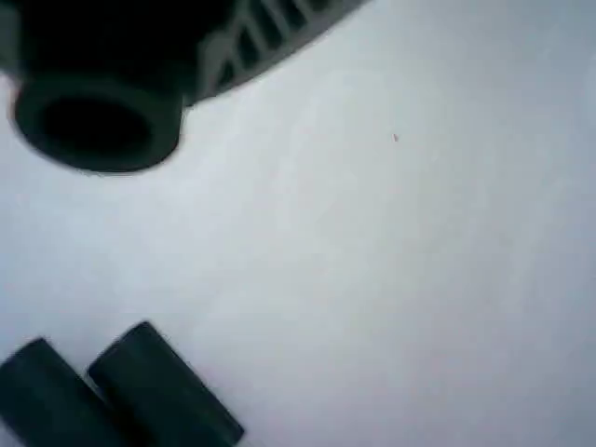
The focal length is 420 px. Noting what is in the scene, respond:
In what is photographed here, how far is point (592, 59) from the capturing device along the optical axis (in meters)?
0.231

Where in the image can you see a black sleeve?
(98, 121)
